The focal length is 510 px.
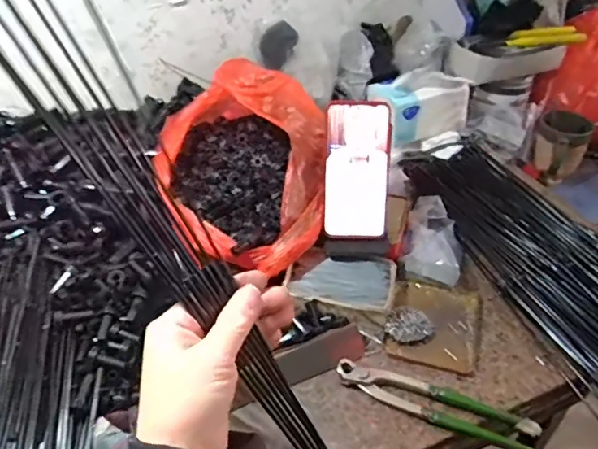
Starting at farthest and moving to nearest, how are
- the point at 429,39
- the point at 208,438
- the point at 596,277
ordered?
the point at 429,39 > the point at 596,277 > the point at 208,438

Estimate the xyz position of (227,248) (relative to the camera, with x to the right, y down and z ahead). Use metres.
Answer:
(-0.082, 0.028, 0.581)

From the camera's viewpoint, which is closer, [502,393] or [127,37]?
[502,393]

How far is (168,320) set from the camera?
0.988ft

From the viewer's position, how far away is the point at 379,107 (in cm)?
60.2

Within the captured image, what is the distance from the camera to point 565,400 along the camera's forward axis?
1.845 feet

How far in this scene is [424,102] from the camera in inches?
32.39

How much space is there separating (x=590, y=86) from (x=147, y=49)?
0.77 m

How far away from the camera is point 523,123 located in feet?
2.82

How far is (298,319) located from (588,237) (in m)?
0.38

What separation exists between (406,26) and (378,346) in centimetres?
58.2

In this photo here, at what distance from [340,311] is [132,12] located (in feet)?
1.83

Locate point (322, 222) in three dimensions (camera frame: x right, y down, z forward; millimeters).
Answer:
(29, -2, 630)

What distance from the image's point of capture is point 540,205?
2.247 feet

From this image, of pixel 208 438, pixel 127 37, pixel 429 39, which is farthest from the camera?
pixel 429 39

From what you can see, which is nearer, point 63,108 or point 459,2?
point 63,108

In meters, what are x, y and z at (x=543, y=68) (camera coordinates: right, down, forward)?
(0.427, -0.271, 0.892)

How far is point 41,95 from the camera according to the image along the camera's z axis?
789mm

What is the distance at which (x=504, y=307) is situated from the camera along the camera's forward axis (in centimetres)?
63.4

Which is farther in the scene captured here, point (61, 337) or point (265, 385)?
point (61, 337)

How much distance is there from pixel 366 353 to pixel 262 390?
258 mm

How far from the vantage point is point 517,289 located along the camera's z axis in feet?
2.06

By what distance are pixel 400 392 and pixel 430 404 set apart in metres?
0.03
